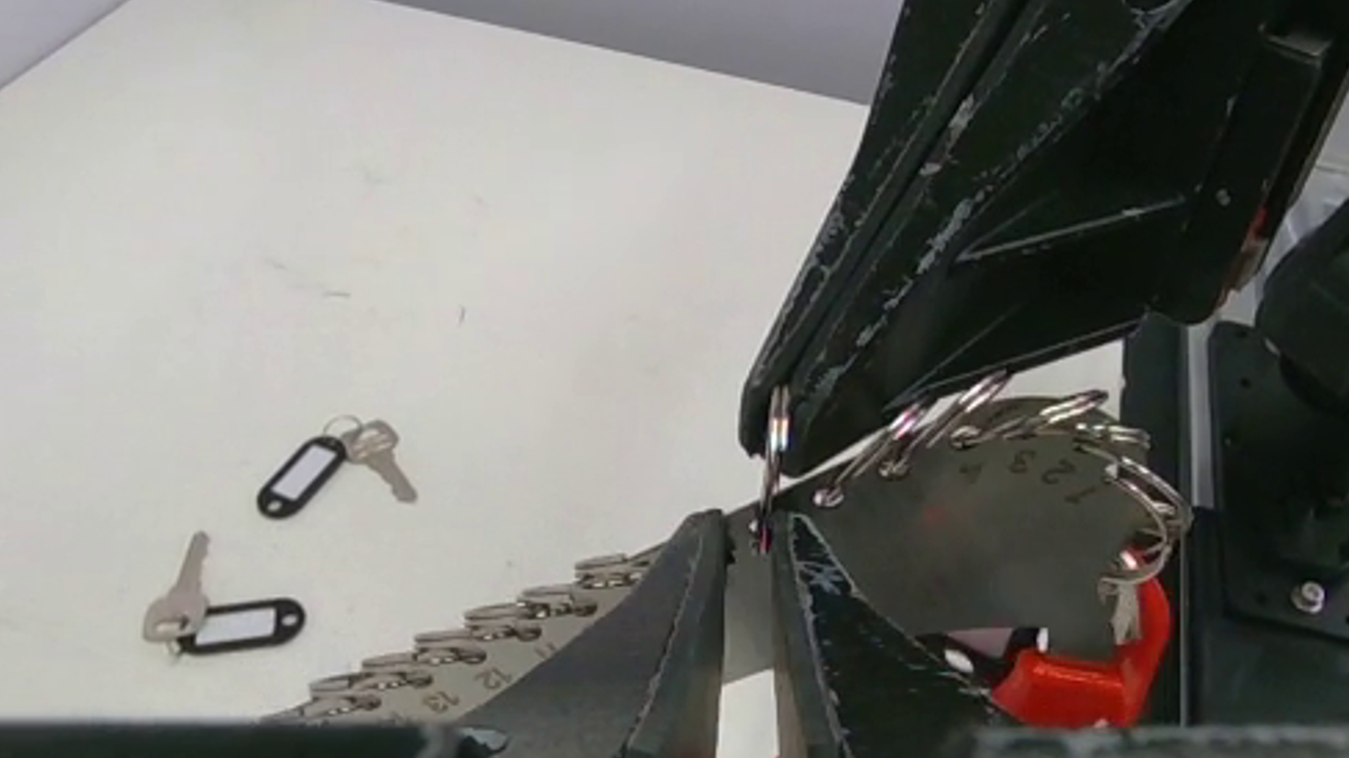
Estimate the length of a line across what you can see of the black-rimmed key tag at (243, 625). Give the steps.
True size ≈ 4.3 cm
Endpoints: (190, 633), (303, 618)
Size in pixels = sqrt((303 - 190)^2 + (633 - 618)^2) = 114 px
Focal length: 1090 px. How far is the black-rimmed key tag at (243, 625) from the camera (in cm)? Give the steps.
Distance from the camera = focal length * true size / size in pixels = 1090 * 4.3 / 114 = 41.1 cm
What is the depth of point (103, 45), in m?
0.711
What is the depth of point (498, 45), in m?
0.754
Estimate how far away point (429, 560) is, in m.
0.466
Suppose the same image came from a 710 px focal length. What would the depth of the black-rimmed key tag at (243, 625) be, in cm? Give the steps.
Distance from the camera = focal length * true size / size in pixels = 710 * 4.3 / 114 = 26.8 cm
